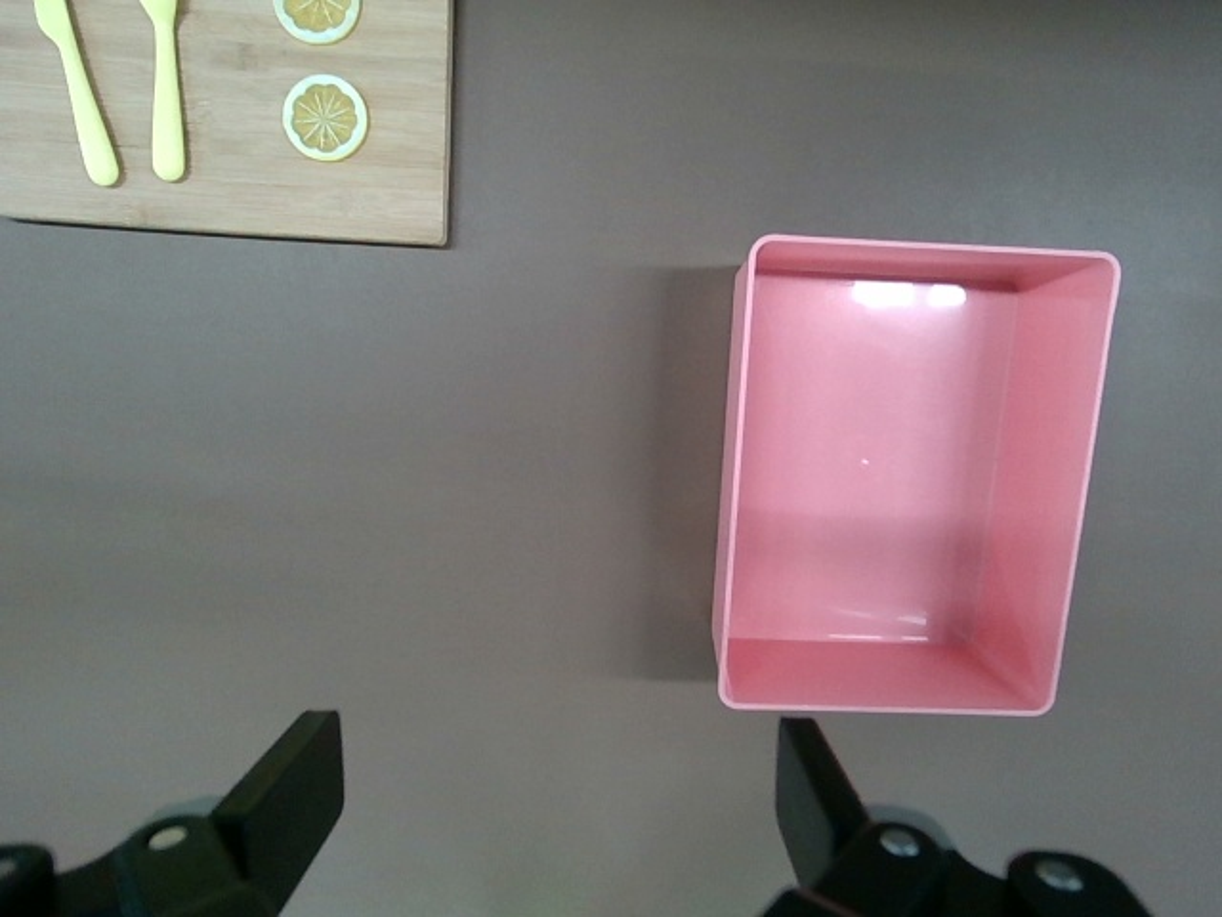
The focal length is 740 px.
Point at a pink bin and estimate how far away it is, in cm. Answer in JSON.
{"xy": [919, 383], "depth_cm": 57.5}
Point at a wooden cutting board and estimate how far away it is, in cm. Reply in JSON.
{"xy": [249, 186], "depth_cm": 53.8}
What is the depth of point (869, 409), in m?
0.578
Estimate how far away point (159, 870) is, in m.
0.098
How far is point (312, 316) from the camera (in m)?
0.560
